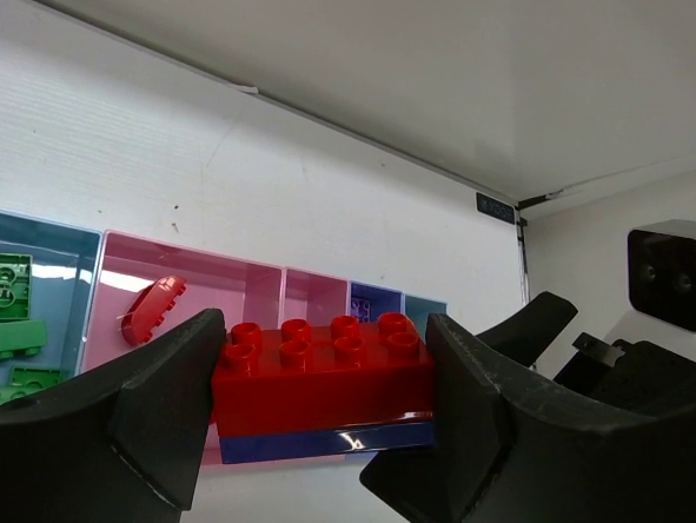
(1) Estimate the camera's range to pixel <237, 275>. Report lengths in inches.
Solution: The depth is 17.3 in.
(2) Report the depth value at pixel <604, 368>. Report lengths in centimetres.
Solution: Depth: 20.6 cm.
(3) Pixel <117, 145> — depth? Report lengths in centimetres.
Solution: About 41.4 cm.
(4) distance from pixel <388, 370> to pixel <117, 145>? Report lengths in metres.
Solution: approx 0.384 m
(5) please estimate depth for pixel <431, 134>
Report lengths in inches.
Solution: 25.0 in from the camera.
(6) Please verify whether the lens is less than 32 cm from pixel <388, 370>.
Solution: yep
